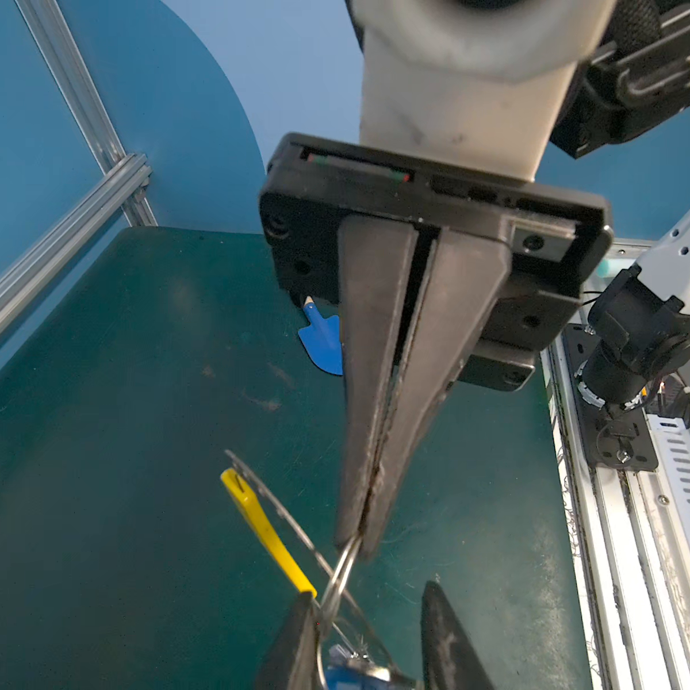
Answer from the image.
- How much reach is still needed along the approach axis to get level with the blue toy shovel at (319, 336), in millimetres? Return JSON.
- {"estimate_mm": 410}
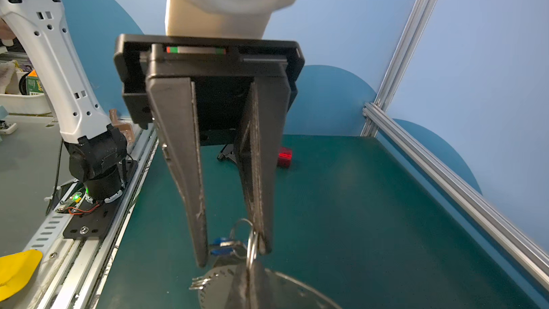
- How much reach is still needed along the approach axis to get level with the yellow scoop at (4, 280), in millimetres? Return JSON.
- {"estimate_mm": 142}
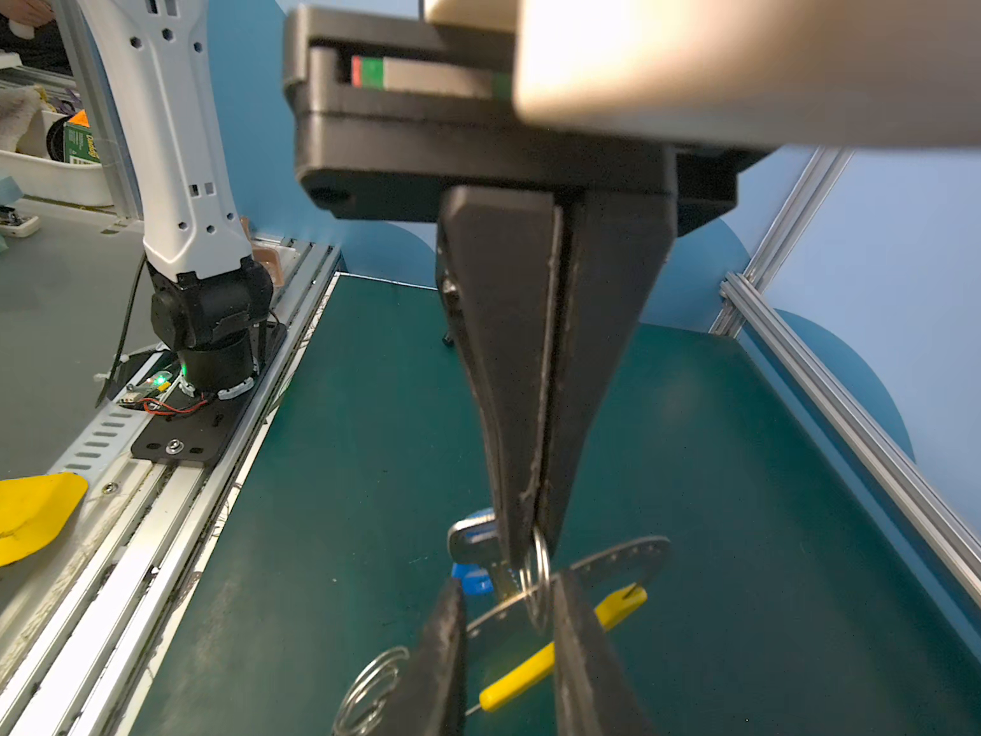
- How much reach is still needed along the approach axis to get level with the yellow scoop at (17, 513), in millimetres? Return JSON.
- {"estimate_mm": 167}
